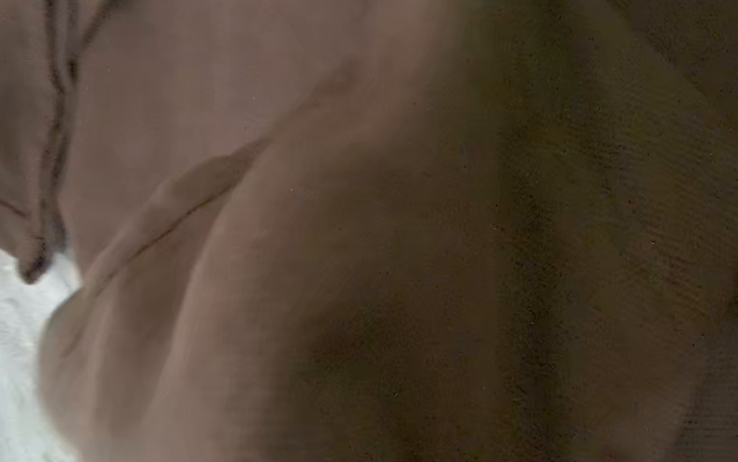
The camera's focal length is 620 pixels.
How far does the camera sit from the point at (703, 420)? 121 mm.
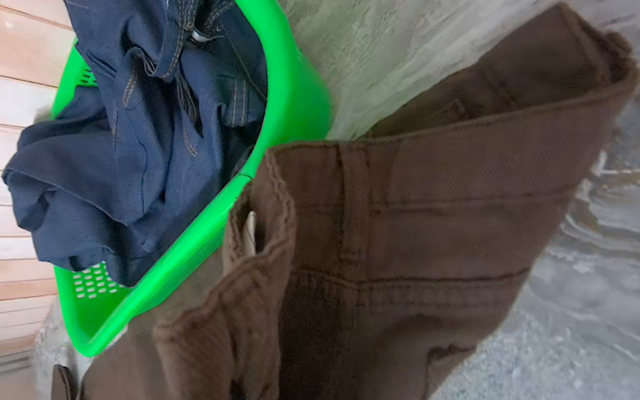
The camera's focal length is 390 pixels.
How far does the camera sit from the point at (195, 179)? 289 mm.
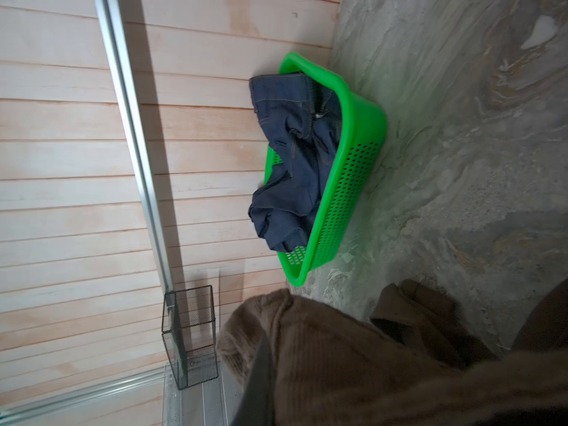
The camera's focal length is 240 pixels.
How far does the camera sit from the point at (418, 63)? 294 mm.
